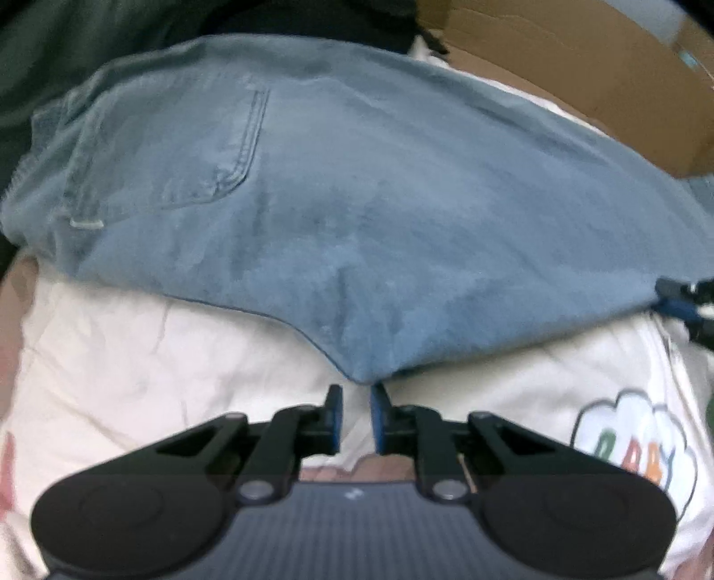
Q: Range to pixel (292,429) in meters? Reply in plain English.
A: The depth of pixel (292,429) is 0.086 m.
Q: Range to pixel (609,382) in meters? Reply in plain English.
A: The depth of pixel (609,382) is 0.169 m.
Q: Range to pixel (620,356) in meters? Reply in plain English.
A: The depth of pixel (620,356) is 0.175 m.
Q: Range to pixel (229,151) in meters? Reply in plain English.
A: The depth of pixel (229,151) is 0.196 m.
